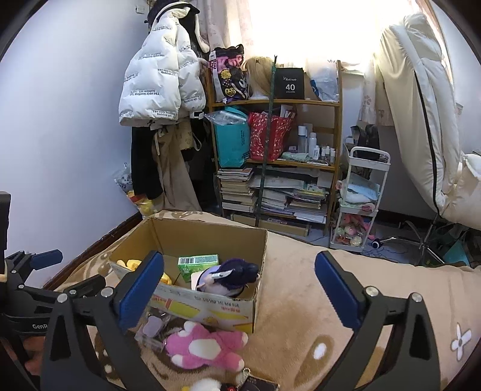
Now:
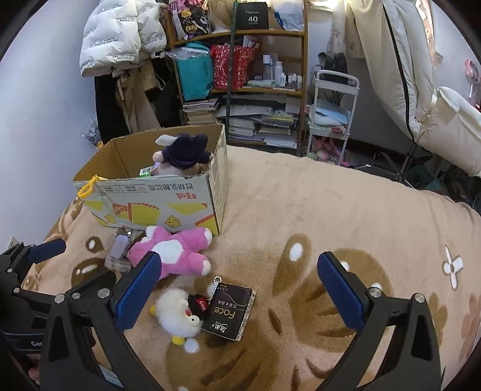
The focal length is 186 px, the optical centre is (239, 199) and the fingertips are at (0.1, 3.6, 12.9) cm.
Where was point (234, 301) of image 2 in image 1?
out of view
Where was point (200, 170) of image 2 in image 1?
[247, 292]
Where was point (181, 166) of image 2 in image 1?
[229, 287]
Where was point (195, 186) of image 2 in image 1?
[241, 306]
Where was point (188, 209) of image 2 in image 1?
[229, 316]
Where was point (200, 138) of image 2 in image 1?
[252, 270]
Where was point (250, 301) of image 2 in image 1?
out of view
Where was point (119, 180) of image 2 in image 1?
[163, 283]
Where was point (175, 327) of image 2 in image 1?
out of view
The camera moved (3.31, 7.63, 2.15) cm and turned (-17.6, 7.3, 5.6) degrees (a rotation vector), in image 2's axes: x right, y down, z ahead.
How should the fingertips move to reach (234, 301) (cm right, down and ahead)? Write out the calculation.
Same point in image 1: out of view, so can't triangulate
Depth ≈ 18.6 cm
Right of the camera ≈ -0.6 cm
Down from the camera ≈ 11.4 cm
Offset = (right, down, depth) - fingertips = (-0.6, 11.4, 18.6) - (0.1, 3.6, 12.9) = (-0.7, 7.8, 5.7) cm
Would the fingertips close on that exact spot? no
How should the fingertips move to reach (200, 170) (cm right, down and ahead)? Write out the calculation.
Same point in image 1: (247, 292)
Lens distortion: too large to triangulate
Depth ≈ 21.5 cm
Right of the camera ≈ -4.6 cm
Down from the camera ≈ -3.5 cm
Offset = (right, down, depth) - fingertips = (-4.6, -3.5, 21.5) - (0.1, 3.6, 12.9) = (-4.7, -7.1, 8.6) cm
Would the fingertips close on that exact spot? no
